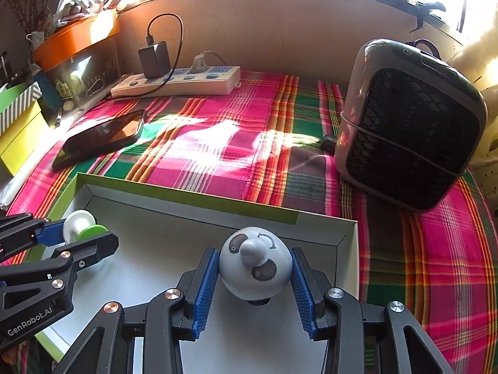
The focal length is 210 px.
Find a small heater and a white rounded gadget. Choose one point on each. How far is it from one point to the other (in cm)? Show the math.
Small heater: pixel (413, 119), depth ≈ 10.2 cm
White rounded gadget: pixel (255, 261), depth ≈ 10.3 cm
Offset in the image plane ≈ 13.6 cm
Depth offset = 10.3 - 10.2 = 0.1 cm
Straight-line distance = sqrt(offset in the image plane^2 + depth offset^2) = sqrt(13.6^2 + 0.1^2) = 13.6 cm
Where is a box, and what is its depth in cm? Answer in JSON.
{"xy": [253, 361], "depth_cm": 10.0}
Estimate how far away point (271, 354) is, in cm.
10.2
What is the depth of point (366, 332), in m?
0.060
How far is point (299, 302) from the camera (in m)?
0.087
